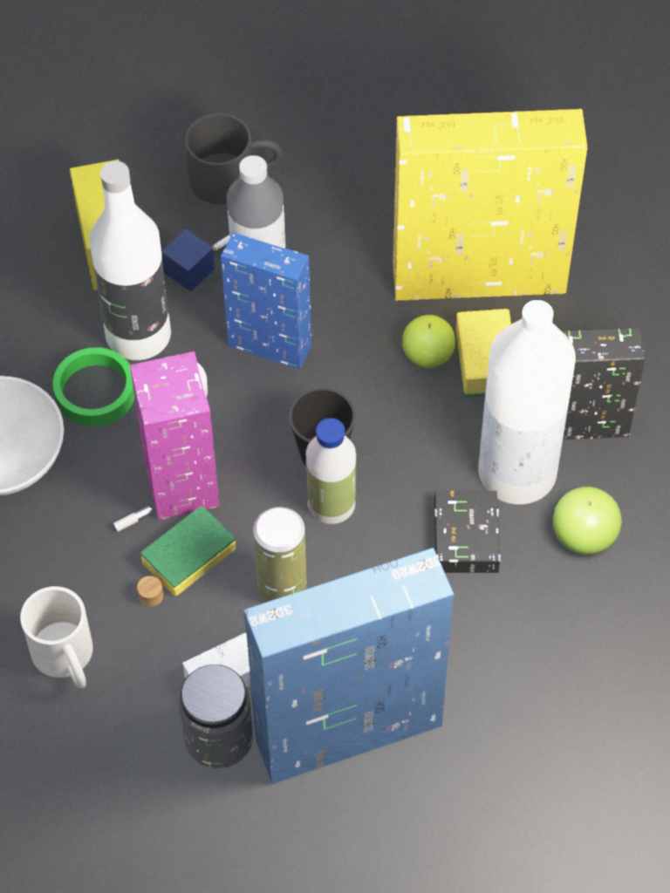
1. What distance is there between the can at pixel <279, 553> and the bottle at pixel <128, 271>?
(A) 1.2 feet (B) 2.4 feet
A
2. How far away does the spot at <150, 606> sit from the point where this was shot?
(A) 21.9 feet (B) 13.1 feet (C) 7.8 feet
C
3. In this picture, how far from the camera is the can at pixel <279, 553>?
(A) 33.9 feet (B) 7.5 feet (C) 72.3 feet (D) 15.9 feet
B
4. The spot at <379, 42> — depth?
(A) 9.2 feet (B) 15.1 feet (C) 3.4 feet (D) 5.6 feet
A
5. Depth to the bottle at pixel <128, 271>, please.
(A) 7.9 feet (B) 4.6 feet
A
